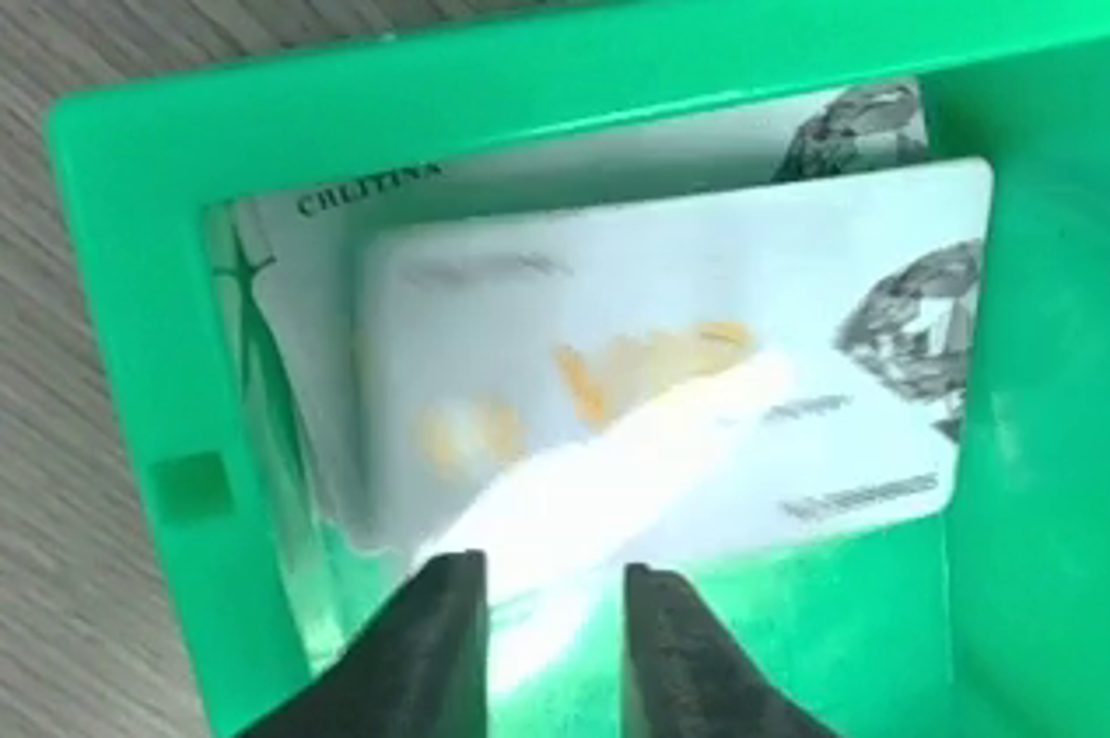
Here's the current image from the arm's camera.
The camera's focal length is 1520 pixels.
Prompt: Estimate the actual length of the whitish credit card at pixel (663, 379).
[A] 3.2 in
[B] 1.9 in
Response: [A]

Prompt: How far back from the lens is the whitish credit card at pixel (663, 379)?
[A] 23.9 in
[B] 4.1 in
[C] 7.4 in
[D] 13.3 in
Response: [C]

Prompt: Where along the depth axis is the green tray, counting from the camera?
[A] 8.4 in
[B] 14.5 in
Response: [A]

